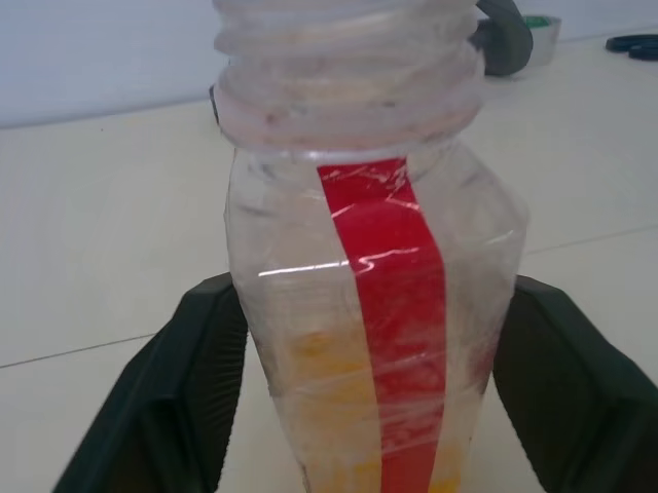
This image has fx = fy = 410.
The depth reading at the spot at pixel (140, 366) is 2.5 inches.
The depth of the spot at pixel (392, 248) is 2.4 inches.
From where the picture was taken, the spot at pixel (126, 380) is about 2.4 inches away.
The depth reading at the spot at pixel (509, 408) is 2.9 inches.
